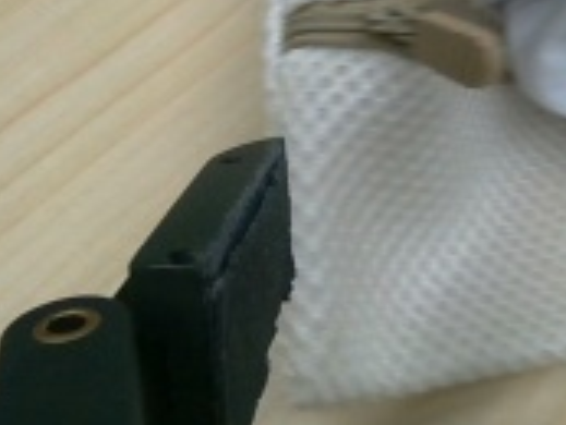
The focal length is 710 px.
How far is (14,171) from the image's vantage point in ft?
0.613

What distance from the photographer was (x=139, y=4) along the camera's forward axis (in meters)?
0.204

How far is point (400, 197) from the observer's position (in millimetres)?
146

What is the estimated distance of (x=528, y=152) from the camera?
14.9cm

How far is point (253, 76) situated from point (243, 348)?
119mm

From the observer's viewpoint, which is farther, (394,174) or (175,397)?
(394,174)

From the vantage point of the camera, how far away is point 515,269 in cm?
15.0

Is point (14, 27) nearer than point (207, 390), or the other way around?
point (207, 390)

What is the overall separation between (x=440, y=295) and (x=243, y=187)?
0.259 ft

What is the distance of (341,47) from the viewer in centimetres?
13.5

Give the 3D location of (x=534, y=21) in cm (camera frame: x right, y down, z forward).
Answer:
(4.5, -3.4, 11.9)

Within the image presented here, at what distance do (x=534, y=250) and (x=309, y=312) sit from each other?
1.98 inches

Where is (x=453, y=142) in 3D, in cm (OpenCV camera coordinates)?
(3.5, -1.4, 14.3)

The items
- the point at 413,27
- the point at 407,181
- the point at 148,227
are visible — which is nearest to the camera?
the point at 413,27

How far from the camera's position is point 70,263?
0.568ft

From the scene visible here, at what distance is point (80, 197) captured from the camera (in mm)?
180

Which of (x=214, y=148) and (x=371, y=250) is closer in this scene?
(x=371, y=250)

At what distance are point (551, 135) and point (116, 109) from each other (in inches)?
4.29

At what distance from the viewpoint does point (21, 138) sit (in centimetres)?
19.1

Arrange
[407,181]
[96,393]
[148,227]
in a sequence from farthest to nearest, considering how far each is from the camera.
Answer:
[148,227] > [407,181] > [96,393]

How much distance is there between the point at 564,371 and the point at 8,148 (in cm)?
14.2

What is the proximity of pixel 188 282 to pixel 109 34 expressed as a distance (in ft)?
0.482

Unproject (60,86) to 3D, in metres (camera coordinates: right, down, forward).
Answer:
(-0.057, -0.033, 0.196)
